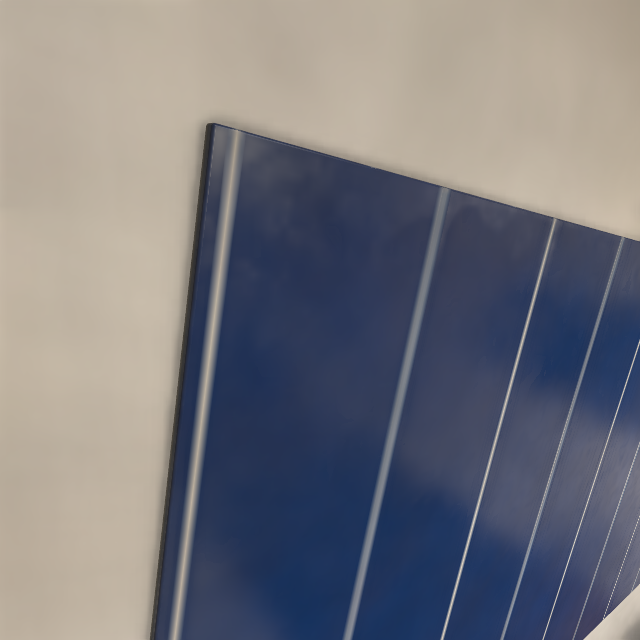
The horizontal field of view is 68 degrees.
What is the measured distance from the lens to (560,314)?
54.3cm

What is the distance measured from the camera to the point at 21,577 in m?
0.26

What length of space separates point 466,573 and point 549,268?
37.7 cm

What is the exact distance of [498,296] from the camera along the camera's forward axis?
453 mm

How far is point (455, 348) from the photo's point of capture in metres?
0.43

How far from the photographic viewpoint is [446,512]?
19.93 inches

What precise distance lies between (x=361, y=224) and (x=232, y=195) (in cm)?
9.9

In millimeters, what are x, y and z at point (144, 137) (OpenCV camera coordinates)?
(-86, -89, 233)

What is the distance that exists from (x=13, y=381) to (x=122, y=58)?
16.0cm

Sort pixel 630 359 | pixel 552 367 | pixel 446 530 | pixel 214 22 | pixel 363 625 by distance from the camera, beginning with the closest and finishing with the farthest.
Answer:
pixel 214 22 < pixel 363 625 < pixel 446 530 < pixel 552 367 < pixel 630 359

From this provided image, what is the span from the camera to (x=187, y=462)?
29.0cm

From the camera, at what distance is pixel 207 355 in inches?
10.95

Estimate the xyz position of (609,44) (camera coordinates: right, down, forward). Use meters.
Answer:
(0.284, -0.270, 0.466)

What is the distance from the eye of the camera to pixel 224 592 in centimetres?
33.9

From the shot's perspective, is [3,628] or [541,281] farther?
[541,281]

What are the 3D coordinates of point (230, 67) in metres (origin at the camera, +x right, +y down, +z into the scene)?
(-0.047, -0.132, 0.249)

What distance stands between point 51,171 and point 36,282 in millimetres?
51

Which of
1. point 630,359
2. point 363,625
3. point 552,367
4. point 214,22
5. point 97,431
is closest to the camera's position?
point 214,22

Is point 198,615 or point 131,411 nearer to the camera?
point 131,411

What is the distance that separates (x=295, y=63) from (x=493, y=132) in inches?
7.91

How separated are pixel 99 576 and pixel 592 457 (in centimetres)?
73.0

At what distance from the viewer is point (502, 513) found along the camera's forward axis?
595mm

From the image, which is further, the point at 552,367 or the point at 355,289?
the point at 552,367
